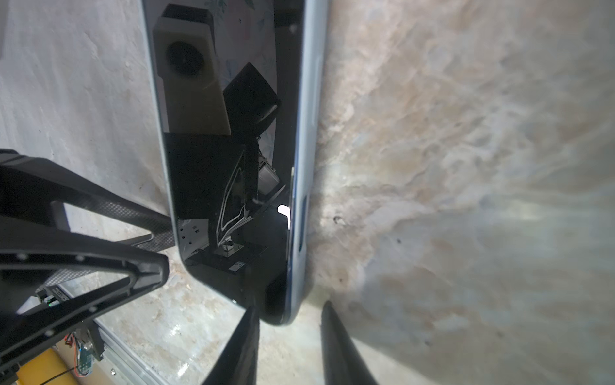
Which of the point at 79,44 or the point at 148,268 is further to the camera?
the point at 79,44

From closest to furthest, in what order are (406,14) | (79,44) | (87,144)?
(406,14)
(79,44)
(87,144)

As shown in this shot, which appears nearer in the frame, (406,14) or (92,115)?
(406,14)

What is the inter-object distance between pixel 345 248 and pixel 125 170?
145mm

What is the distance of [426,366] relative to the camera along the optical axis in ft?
0.280

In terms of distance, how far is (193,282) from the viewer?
13.8 cm

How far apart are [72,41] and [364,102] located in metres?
0.174

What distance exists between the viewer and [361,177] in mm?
74

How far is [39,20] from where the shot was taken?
127mm

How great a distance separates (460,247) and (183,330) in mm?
194

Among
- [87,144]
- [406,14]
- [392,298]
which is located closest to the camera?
[406,14]

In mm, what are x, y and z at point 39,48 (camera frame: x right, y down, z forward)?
(-186, -94, 137)

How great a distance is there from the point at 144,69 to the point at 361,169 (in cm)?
11.2

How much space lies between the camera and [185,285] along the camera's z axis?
0.144 metres

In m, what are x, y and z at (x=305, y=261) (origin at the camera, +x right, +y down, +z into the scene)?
(-0.001, 0.027, 0.092)

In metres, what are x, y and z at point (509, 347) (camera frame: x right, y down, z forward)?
(0.061, 0.044, 0.072)

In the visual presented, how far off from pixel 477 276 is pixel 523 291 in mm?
10

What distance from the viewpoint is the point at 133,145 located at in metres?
0.123

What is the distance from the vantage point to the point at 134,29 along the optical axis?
0.096 m

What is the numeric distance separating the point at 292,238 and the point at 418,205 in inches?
1.68

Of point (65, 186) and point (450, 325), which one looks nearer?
point (450, 325)

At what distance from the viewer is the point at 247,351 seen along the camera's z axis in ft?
0.228

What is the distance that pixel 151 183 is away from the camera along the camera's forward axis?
0.415ft
